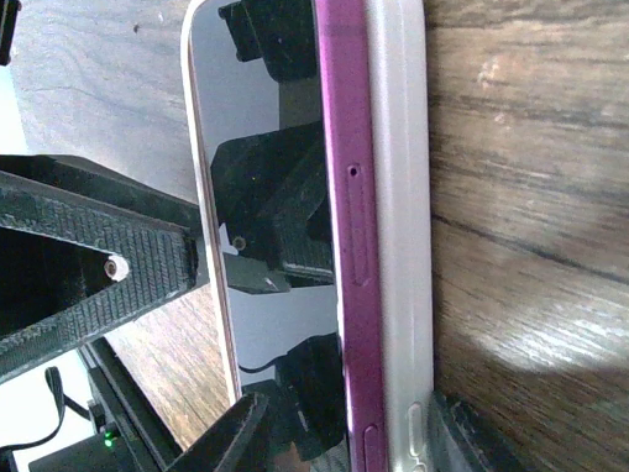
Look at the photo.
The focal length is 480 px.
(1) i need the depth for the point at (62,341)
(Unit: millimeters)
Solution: 119 mm.
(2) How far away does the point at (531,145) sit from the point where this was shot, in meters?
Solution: 0.068 m.
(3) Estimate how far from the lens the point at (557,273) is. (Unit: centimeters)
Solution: 6.9 cm.
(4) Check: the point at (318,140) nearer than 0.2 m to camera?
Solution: Yes.
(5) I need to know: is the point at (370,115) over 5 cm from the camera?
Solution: Yes.
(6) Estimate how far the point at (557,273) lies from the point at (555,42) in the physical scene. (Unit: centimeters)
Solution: 3.2 cm.
